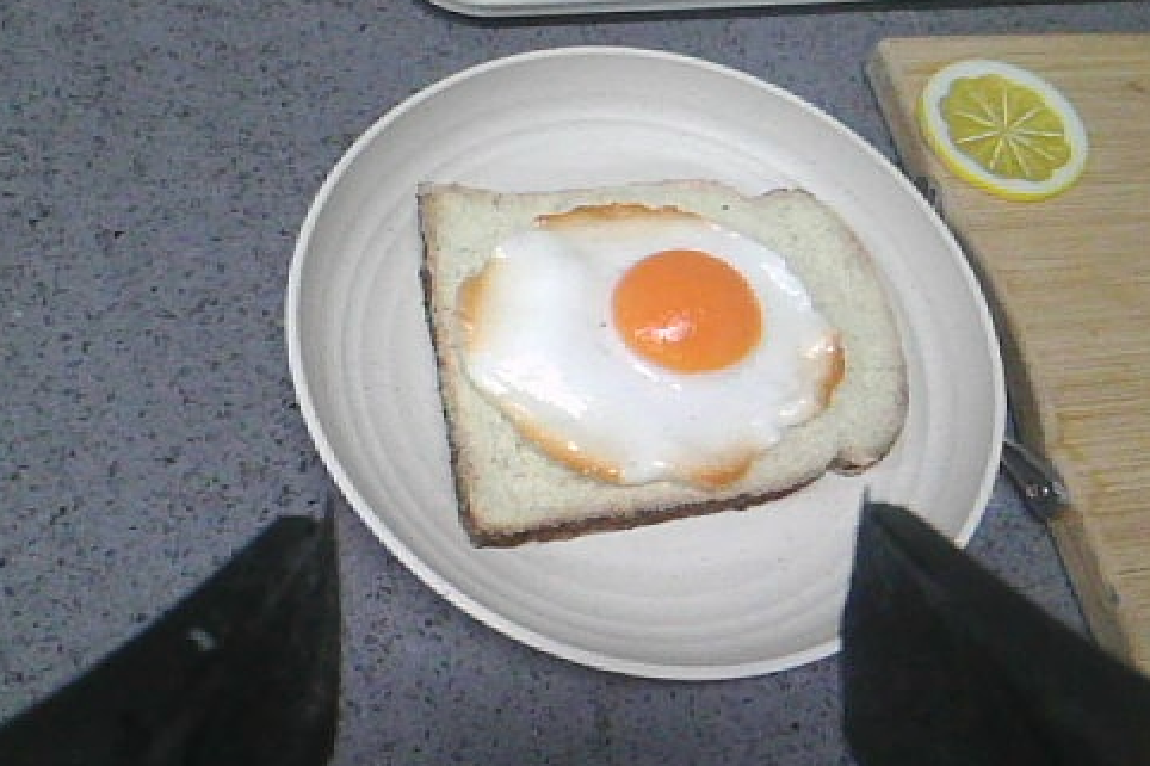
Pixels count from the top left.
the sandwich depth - 313 mm
